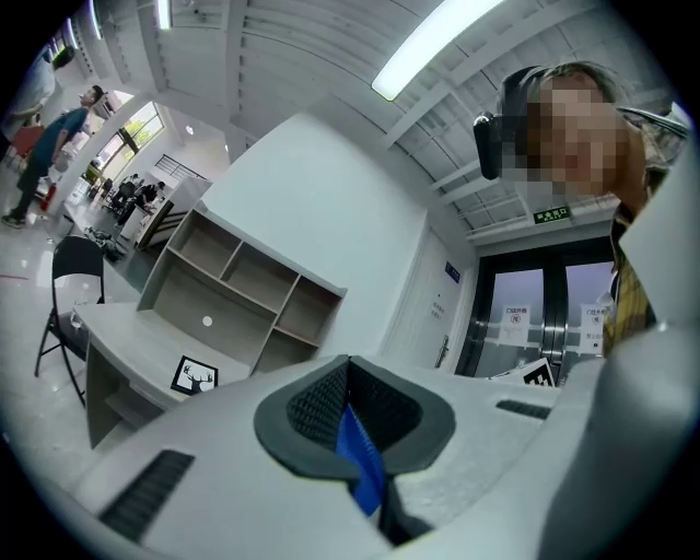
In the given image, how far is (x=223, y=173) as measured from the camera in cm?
74.2

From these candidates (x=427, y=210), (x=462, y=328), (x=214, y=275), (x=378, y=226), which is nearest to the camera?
(x=214, y=275)

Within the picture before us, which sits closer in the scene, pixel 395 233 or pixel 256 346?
pixel 256 346

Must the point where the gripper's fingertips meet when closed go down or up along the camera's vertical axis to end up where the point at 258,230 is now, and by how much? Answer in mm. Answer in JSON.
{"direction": "up", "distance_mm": 325}

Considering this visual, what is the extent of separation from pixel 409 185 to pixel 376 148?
47.0 centimetres

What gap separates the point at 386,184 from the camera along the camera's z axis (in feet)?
4.231

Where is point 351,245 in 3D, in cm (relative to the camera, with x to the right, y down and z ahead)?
(1.1, -22.3, 108.8)

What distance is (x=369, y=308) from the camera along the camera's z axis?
3.641ft

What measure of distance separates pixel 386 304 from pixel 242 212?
1.101 m

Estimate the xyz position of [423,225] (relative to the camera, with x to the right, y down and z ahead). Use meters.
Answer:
(0.675, -0.487, 1.403)

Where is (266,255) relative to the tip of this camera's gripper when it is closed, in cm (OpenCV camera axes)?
(-41.5, -16.8, 64.1)

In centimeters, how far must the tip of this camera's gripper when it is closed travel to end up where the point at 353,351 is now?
102.0

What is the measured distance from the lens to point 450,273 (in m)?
1.639

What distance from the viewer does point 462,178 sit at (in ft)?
4.715

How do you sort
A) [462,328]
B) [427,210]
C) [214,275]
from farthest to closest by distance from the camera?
[462,328] > [427,210] > [214,275]

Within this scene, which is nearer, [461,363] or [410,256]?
[410,256]

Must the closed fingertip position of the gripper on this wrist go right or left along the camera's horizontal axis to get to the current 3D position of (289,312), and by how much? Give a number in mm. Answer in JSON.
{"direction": "left", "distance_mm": 343}

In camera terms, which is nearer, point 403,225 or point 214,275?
point 214,275

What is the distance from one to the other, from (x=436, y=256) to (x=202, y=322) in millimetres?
1904

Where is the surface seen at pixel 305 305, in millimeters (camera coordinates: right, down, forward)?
(-252, 153, 918)

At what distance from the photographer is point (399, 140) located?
4.575 ft

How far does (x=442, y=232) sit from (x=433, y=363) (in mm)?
1363

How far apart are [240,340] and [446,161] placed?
90.45 inches

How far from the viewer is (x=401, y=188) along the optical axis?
1.369 meters

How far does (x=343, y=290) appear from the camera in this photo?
88.4 centimetres

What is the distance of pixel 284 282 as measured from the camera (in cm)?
87.2

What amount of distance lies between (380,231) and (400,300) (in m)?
0.543
